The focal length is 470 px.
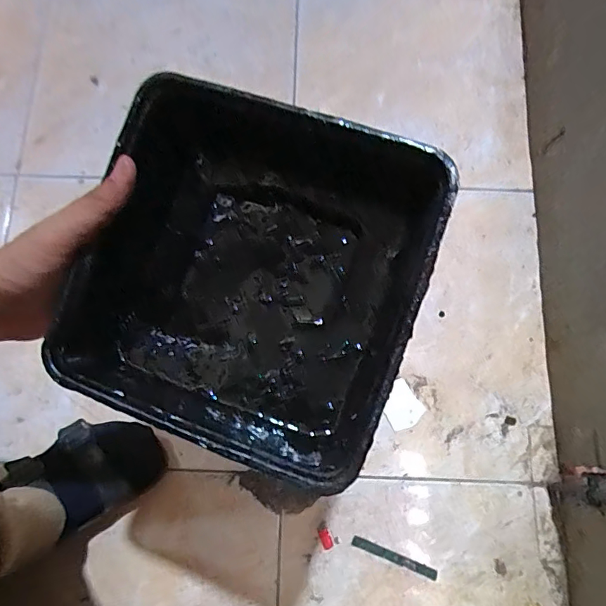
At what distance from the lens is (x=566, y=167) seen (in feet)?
2.122

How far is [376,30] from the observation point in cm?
80.9

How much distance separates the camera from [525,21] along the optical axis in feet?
2.677

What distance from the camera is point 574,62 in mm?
663

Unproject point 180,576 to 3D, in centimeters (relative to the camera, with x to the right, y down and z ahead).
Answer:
(-14.9, 33.2, 55.8)

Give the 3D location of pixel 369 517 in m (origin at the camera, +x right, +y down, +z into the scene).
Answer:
(0.082, 0.267, 0.586)

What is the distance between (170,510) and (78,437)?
5.68 inches

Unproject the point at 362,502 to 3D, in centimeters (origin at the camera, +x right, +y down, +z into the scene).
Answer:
(7.4, 25.0, 59.1)

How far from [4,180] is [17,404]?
1.102 feet

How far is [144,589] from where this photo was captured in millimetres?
552

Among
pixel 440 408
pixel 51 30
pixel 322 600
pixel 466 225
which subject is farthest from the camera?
pixel 51 30

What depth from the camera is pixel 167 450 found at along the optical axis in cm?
58.9

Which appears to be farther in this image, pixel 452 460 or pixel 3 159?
pixel 3 159

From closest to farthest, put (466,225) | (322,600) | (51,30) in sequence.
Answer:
(322,600), (466,225), (51,30)

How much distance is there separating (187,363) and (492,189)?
1.885 ft

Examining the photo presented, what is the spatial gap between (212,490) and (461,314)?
40.4 centimetres

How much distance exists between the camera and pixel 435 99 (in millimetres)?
749

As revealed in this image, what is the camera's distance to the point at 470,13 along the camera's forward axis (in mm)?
824

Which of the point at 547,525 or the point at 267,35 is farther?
the point at 267,35

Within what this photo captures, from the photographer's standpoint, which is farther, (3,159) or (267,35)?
(267,35)

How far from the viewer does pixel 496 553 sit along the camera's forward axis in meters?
0.582

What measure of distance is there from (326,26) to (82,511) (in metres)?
0.825

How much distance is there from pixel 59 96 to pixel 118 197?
59.0cm
